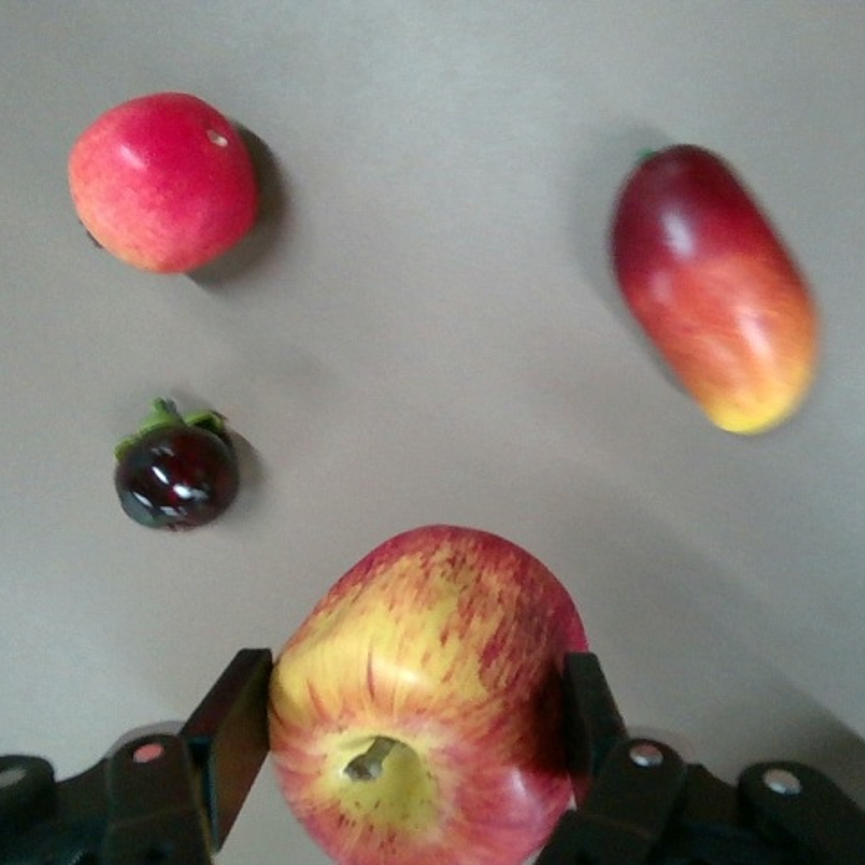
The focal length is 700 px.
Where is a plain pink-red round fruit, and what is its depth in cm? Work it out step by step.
Location: (163, 184)
Endpoints: (80, 215), (247, 152)
Apparent size = √((247 - 80)² + (215 - 152)²) = 178 px
Physical size ≈ 7.7 cm
Depth = focal length × physical size / apparent size = 700 × 7.7 / 178 = 30.3 cm
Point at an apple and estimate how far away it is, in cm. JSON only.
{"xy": [420, 746], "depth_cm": 12.8}
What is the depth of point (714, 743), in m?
0.38
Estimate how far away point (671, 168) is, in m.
0.27
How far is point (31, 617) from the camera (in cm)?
45.3
